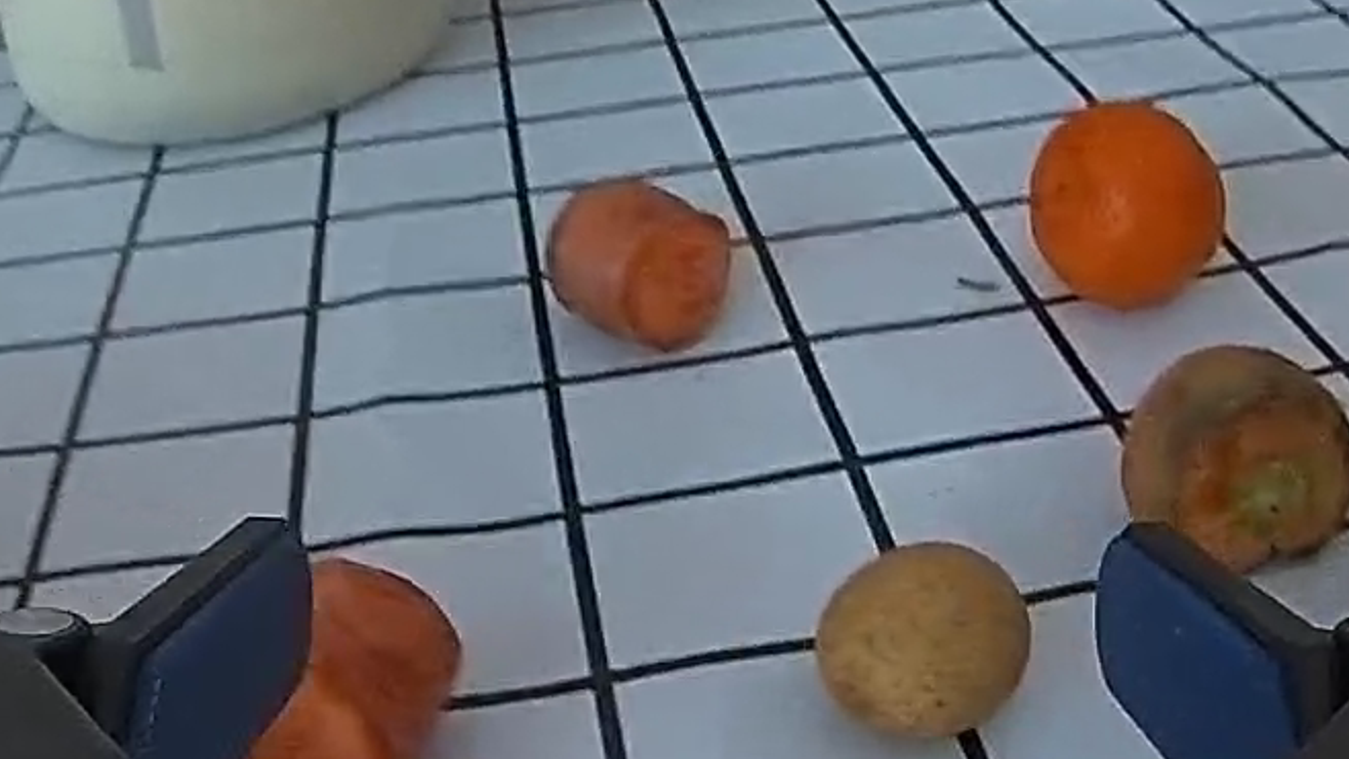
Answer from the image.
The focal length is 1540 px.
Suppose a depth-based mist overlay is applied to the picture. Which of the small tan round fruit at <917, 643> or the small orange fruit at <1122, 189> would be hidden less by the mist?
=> the small tan round fruit
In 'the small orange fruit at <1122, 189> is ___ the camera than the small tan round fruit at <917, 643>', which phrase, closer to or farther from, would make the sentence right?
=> farther from
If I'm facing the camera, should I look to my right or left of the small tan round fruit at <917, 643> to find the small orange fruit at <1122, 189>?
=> left
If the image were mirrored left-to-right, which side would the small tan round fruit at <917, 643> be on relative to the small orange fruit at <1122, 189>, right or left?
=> right
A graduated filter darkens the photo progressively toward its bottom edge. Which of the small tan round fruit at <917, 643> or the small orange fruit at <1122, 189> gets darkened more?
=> the small tan round fruit
